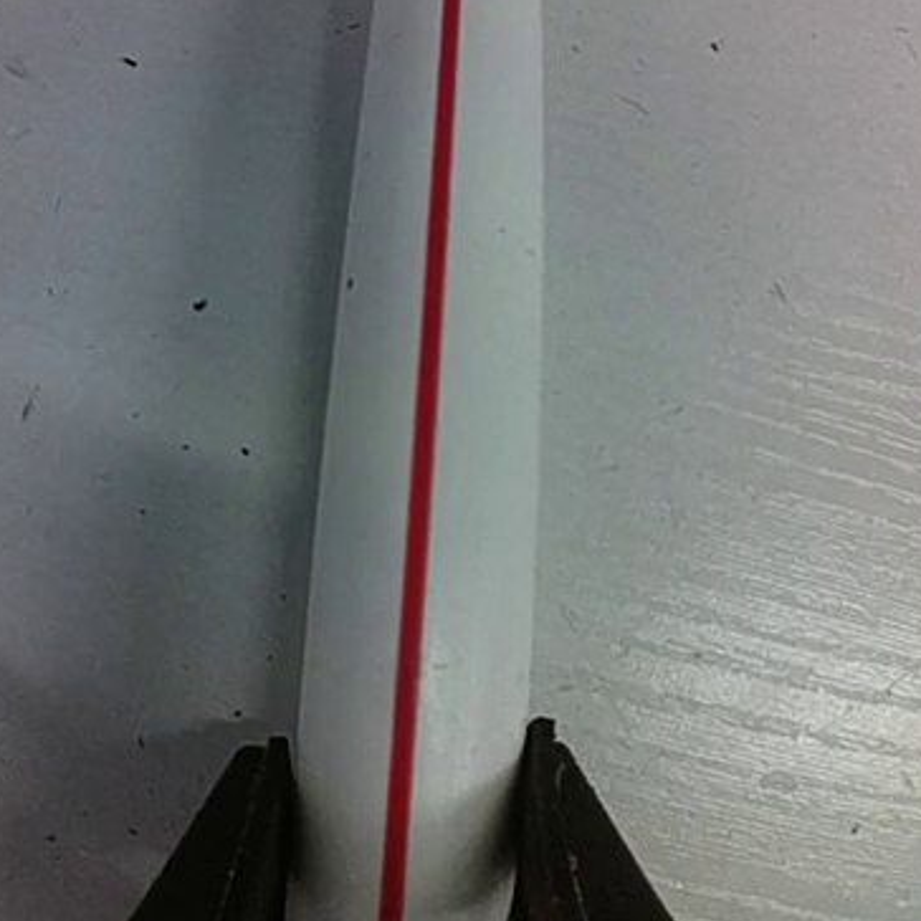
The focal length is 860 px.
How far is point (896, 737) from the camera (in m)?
0.093
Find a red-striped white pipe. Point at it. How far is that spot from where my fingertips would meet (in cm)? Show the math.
Where the fingertips would meet: pixel (408, 774), depth ~ 9.4 cm
Red-striped white pipe: pixel (413, 709), depth ~ 9.3 cm
Ahead = object depth - fingertip depth = 9.3 - 9.4 = -0.1 cm
Right of the fingertips ~ 0.1 cm
Down from the fingertips ~ -0.9 cm
Total distance = sqrt(ahead**2 + right**2 + down**2) = sqrt((-0.1)**2 + 0.1**2 + (-0.9)**2) = 0.9 cm
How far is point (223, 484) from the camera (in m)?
0.112
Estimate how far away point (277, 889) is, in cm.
7.8
